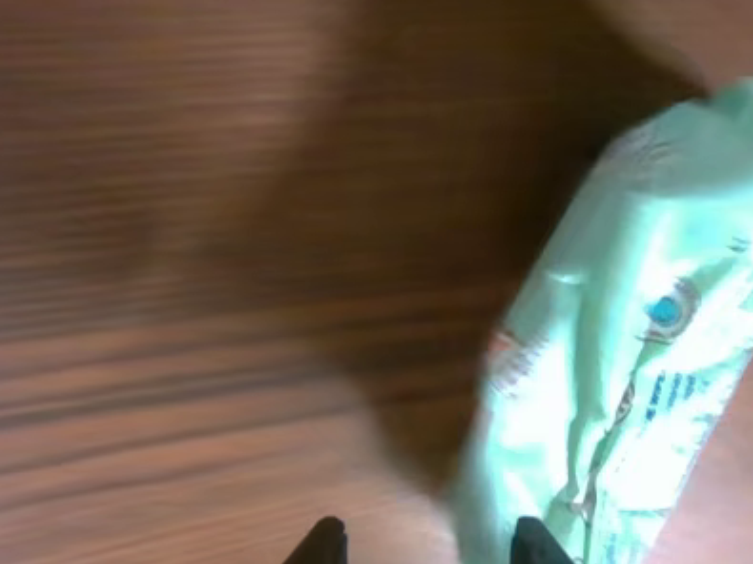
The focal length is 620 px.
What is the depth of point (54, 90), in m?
0.102
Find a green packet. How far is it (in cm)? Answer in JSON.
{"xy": [628, 336], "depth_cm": 11.7}
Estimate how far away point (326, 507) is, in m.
0.153
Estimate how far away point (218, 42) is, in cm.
10.8
